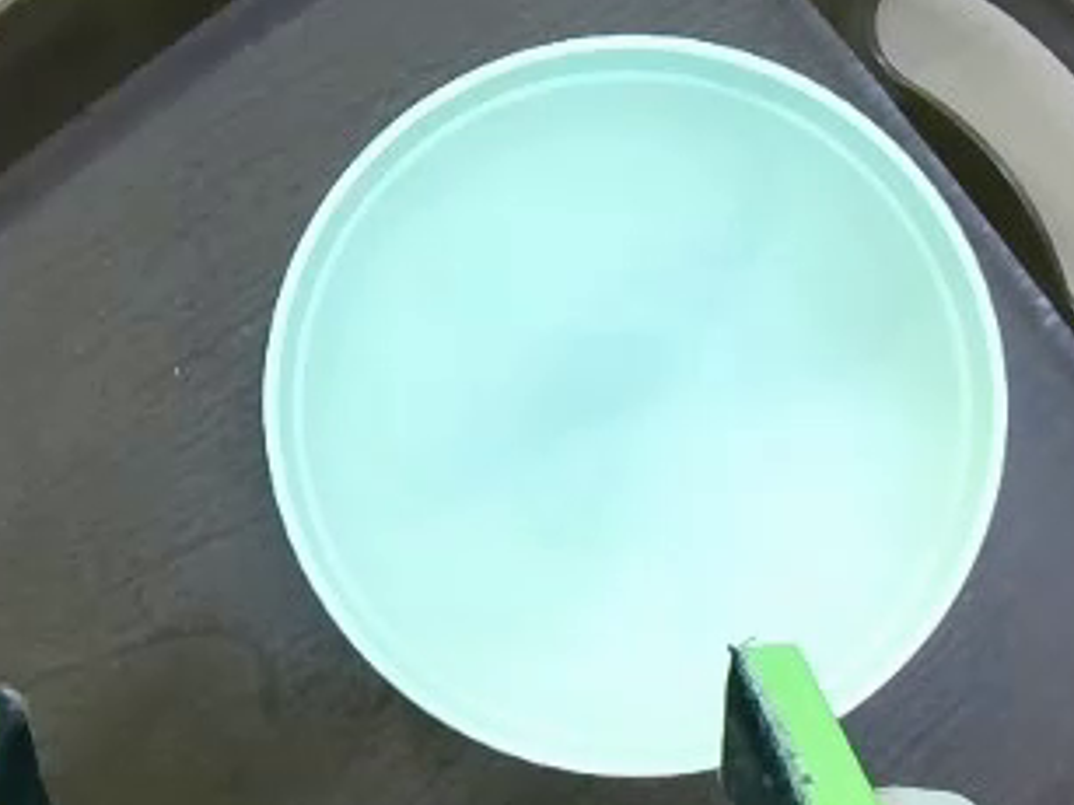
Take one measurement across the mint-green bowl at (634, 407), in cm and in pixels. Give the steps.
Real size ≈ 11.4 cm
Edge pixels: (294, 553), (970, 249)
Apparent size = √((970 - 294)² + (553 - 249)²) = 741 px
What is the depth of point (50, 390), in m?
0.247
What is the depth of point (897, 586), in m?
0.188
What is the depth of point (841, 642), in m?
0.189
